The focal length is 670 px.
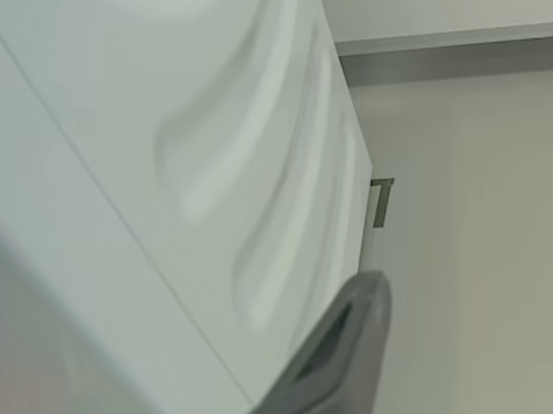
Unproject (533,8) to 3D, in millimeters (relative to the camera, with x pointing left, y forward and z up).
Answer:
(-302, 786, 247)

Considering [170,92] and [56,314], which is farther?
[170,92]

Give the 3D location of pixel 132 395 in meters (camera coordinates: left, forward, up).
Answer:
(0.061, 0.312, -0.082)

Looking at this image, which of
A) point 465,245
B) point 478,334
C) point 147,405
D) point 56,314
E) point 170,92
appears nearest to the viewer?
point 56,314

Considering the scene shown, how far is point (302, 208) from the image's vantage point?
544mm

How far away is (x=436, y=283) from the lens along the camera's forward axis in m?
0.647

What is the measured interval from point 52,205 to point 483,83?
0.734 meters

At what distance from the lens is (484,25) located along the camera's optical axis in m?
0.812

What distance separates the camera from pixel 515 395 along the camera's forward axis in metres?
0.519

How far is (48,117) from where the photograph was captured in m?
0.286

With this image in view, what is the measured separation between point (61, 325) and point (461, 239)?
0.482 metres

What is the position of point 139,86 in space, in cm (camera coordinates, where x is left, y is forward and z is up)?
(6.0, 34.7, 5.5)

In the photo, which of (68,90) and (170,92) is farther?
(170,92)

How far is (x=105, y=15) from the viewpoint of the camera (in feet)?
1.086

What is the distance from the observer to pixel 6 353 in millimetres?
299

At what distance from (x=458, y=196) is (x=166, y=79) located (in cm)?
44.5

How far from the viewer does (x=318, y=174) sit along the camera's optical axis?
1.958 feet

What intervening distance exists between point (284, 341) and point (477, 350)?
0.660 feet

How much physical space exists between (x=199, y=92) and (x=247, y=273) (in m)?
0.107

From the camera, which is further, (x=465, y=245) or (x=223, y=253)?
(x=465, y=245)

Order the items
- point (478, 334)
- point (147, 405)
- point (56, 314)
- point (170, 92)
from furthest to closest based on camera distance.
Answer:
point (478, 334) → point (170, 92) → point (147, 405) → point (56, 314)

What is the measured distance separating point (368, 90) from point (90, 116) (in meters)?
0.696

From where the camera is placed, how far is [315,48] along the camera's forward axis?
654 millimetres
